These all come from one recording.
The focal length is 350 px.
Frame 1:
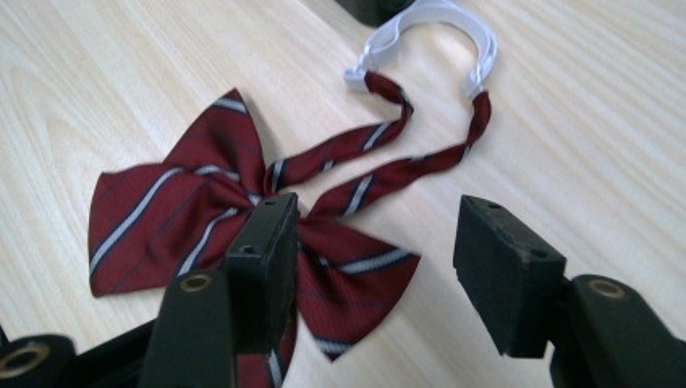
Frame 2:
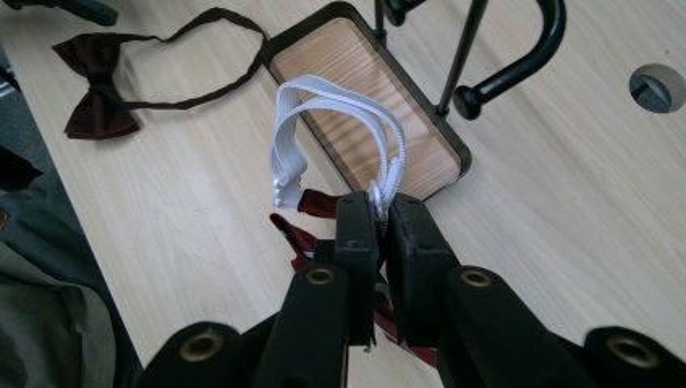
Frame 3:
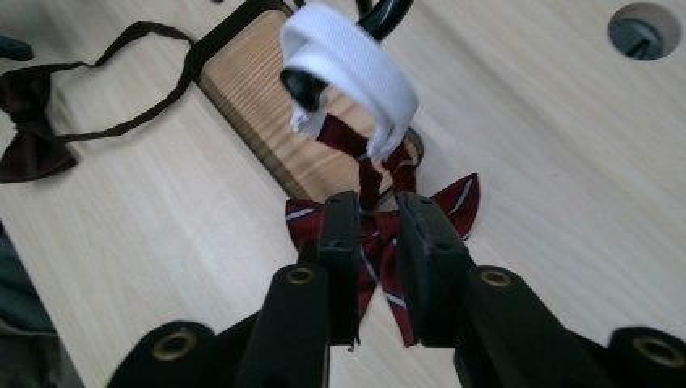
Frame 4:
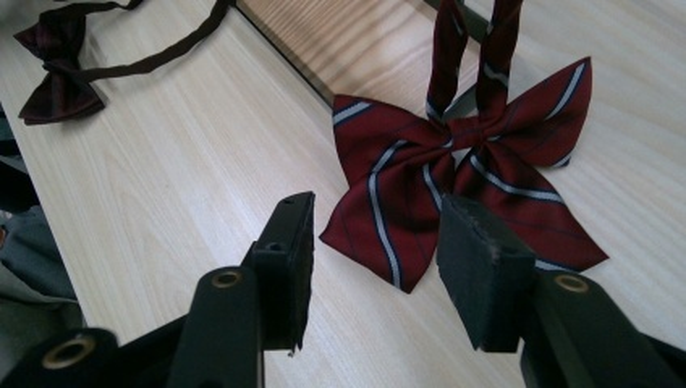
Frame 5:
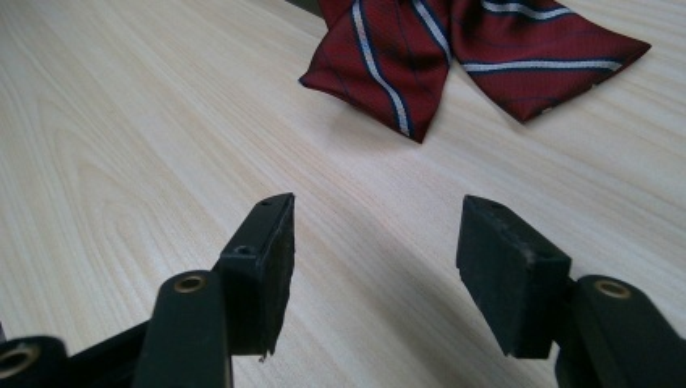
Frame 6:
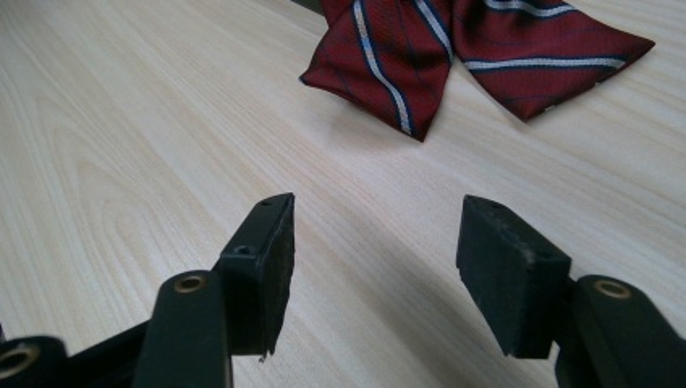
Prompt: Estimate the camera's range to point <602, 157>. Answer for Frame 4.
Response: roughly 19.4 cm

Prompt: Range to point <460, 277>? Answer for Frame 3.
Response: roughly 7.4 cm

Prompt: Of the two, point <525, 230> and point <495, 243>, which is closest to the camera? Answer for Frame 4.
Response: point <495, 243>

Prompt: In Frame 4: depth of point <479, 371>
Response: roughly 18.4 cm

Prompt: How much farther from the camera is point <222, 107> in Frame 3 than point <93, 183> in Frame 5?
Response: 10.5 cm

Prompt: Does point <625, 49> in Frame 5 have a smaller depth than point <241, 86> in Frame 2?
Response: yes

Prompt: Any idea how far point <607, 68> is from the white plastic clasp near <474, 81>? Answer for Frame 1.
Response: roughly 6.9 cm

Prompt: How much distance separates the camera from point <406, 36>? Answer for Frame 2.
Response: roughly 34.3 cm

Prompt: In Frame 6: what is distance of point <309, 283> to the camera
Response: roughly 14.2 cm

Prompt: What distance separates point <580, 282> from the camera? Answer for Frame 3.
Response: roughly 24.2 cm

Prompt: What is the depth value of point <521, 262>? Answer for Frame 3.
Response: roughly 25.0 cm

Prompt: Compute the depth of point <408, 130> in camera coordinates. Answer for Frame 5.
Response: roughly 15.4 cm

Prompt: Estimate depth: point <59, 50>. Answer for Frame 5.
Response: roughly 26.1 cm

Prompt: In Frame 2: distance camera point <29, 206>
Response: roughly 41.6 cm

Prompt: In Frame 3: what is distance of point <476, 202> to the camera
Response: roughly 23.1 cm

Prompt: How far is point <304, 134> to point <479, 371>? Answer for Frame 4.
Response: roughly 17.6 cm

